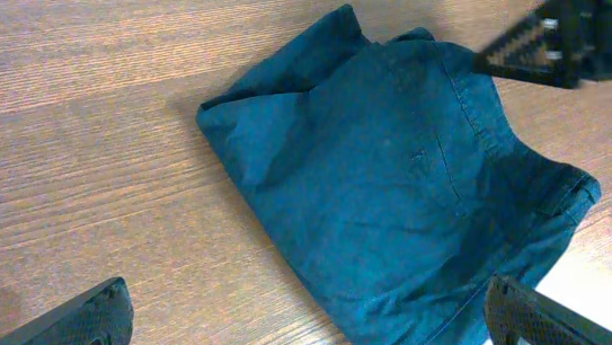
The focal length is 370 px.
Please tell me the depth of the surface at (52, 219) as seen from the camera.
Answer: Approx. 11.0 inches.
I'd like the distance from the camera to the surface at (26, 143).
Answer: Approx. 11.2 inches.
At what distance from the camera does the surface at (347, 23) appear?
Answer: Approx. 14.4 inches.
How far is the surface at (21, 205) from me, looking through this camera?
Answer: Approx. 10.8 inches.
